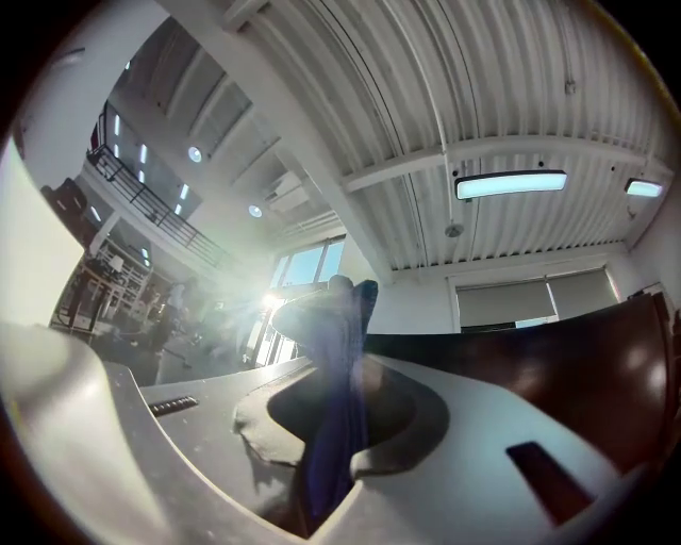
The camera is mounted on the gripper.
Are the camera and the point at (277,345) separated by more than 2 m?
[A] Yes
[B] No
[A]
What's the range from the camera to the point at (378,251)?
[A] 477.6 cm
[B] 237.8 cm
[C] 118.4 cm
[B]
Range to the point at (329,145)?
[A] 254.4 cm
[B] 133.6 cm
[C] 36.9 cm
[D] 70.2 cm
[B]
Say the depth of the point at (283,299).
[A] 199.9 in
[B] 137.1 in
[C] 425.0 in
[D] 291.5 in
[A]
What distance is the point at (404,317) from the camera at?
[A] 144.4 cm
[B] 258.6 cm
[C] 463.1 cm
[B]
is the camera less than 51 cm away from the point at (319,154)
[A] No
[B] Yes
[A]
